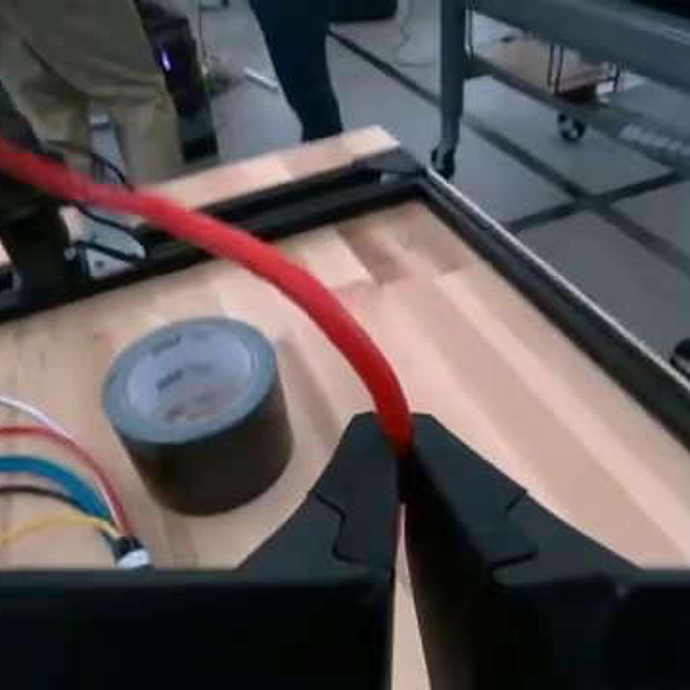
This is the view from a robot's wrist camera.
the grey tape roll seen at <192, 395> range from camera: 40.6 cm
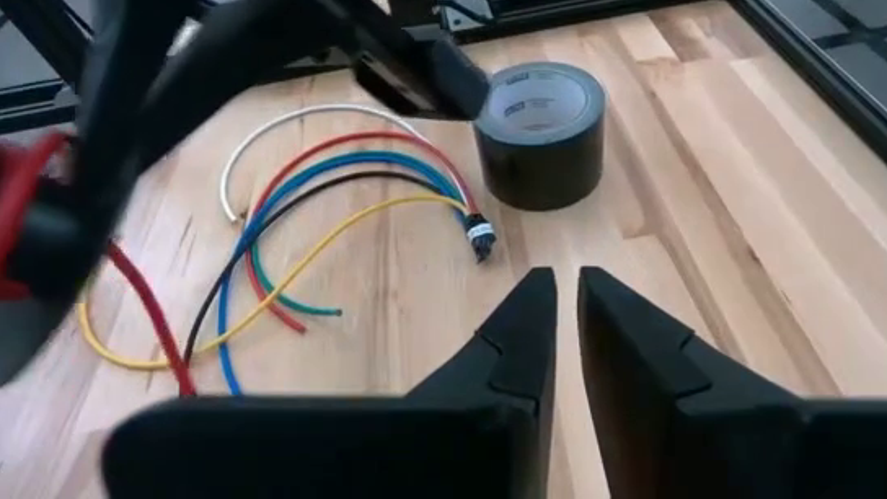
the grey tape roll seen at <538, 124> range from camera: 40.8 cm
